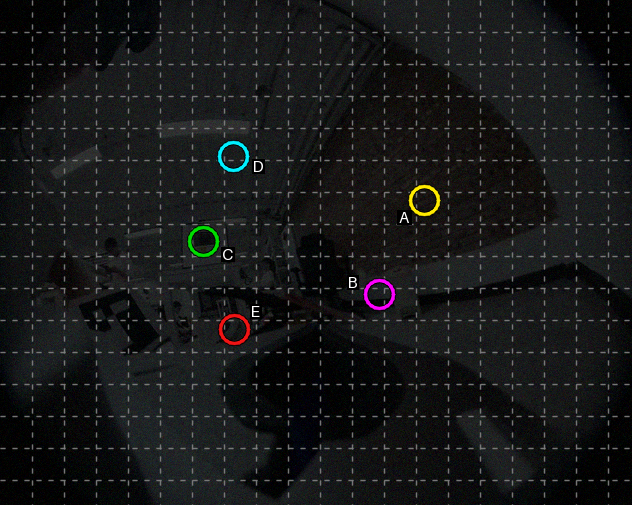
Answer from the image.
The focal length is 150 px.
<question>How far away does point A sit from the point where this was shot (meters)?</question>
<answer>1.08</answer>
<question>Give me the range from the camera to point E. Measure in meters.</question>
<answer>1.50</answer>
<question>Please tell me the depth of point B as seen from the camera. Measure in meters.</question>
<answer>1.64</answer>
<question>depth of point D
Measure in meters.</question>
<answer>2.17</answer>
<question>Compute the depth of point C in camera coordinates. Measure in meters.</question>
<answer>1.13</answer>
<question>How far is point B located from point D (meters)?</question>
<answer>3.17</answer>
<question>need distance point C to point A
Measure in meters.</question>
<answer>1.95</answer>
